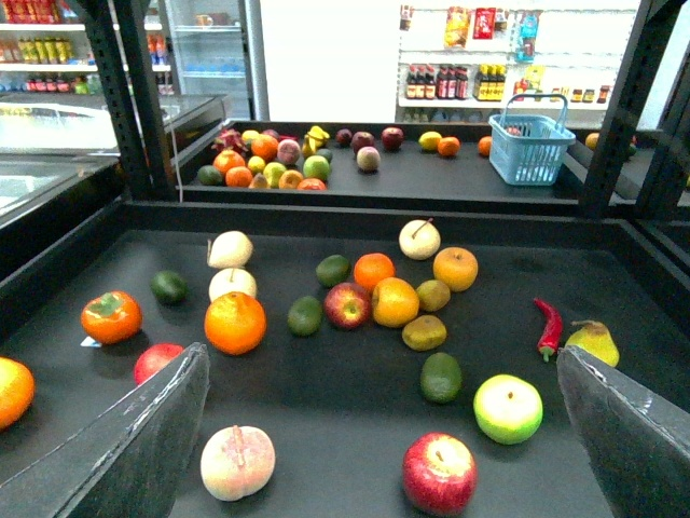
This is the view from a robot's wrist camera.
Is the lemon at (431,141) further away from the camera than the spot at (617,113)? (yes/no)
Yes
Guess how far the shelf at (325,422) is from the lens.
~0.587 meters
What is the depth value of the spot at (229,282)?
~0.769 meters
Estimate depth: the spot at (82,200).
~1.015 meters
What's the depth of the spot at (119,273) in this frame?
~0.910 meters
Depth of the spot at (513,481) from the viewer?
~0.509 meters
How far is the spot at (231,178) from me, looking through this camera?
~1.314 meters
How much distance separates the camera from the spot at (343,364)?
~0.680 meters
